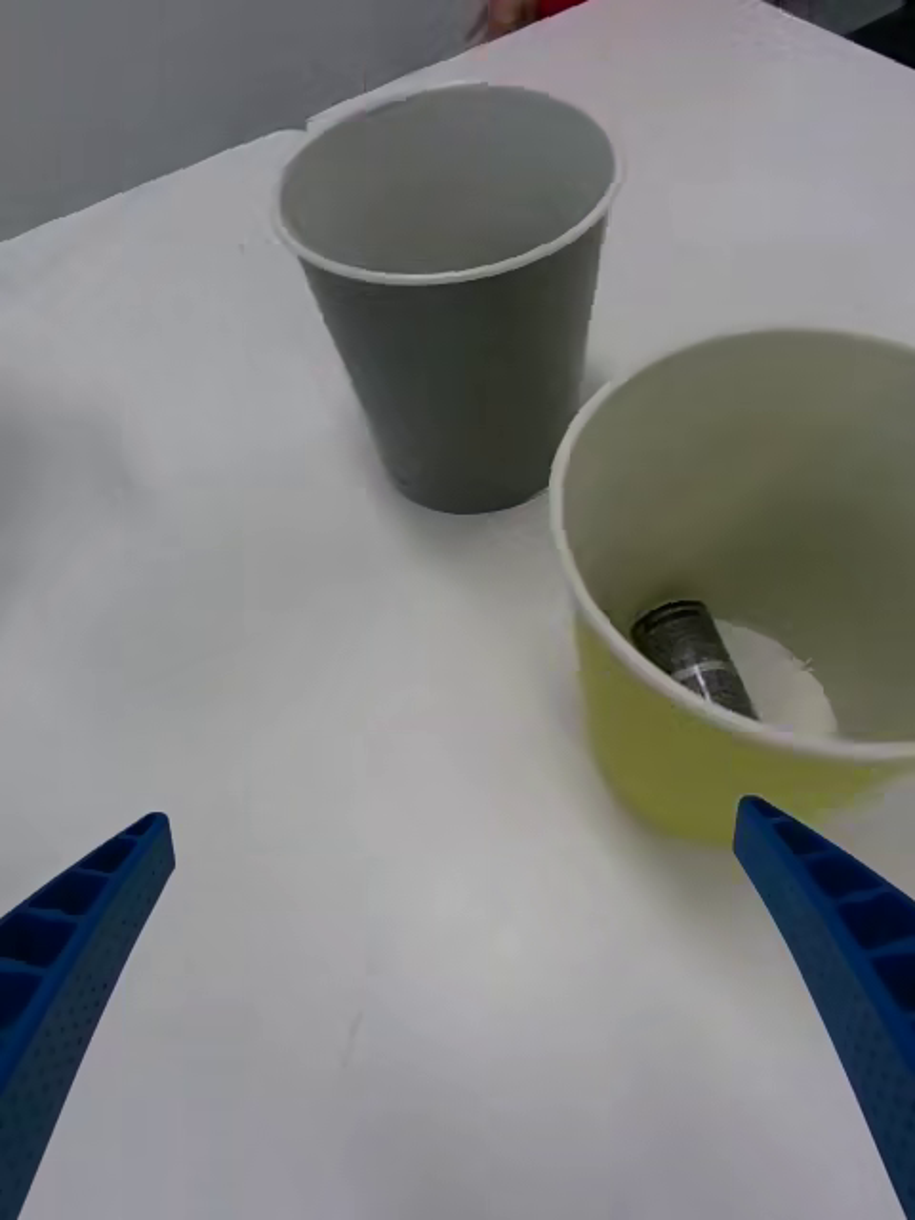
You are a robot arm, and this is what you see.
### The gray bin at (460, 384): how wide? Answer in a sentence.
The true width of the gray bin at (460, 384) is 17.9 centimeters.

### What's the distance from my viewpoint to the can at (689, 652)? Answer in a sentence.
The distance from the camera to the can at (689, 652) is 44.0 centimeters.

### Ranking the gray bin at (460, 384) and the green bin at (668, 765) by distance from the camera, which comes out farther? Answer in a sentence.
Checking the gray bin at (460, 384) against the green bin at (668, 765), the farther from the camera turns out to be the gray bin.

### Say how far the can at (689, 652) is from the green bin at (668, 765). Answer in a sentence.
The real-world distance between the can at (689, 652) and the green bin at (668, 765) is approximately 12.9 centimeters.

